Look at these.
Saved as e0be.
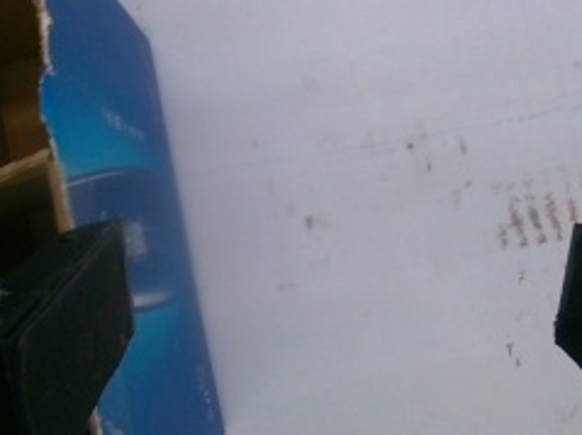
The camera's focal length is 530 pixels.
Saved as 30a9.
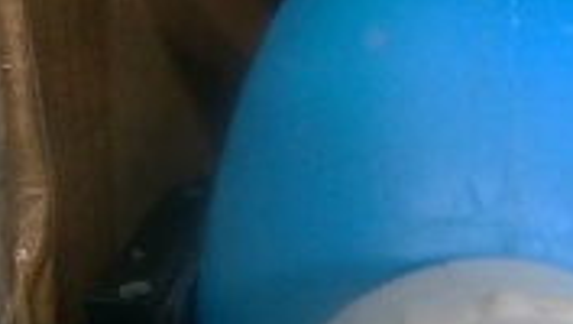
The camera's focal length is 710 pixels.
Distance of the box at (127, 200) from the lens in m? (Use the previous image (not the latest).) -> approximately 0.223 m
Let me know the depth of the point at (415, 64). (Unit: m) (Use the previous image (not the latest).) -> approximately 0.321 m
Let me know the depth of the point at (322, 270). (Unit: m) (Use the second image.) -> approximately 0.068 m
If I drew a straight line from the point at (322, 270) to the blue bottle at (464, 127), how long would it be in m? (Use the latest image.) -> approximately 0.019 m
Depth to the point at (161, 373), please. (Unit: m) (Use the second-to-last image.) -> approximately 0.226 m
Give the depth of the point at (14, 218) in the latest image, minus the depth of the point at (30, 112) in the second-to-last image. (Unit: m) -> -0.243 m
